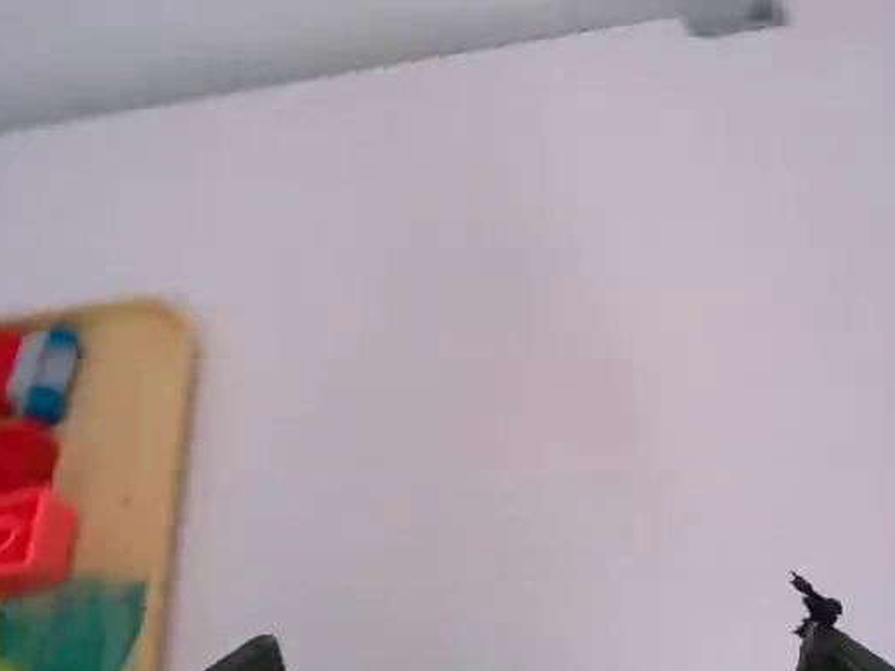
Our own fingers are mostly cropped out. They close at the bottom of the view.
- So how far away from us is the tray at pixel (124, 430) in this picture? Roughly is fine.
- Around 12 inches
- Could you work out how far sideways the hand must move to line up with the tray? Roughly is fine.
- 7 inches to the left
